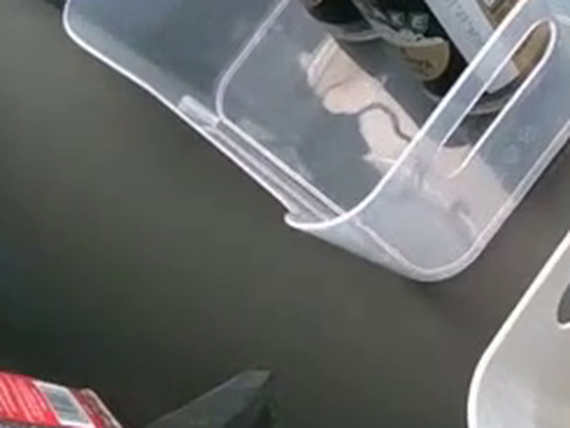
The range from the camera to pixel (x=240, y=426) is 0.093 m.
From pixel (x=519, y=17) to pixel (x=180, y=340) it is 0.212 m.
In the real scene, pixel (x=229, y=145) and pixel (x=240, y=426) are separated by 0.213 m, point to point.
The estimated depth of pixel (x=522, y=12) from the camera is 0.210 m.
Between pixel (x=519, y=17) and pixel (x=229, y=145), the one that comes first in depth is pixel (x=519, y=17).
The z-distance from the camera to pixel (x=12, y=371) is 0.411 m.
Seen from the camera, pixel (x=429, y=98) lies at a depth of 0.321 m.
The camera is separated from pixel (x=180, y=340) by 0.351 m.
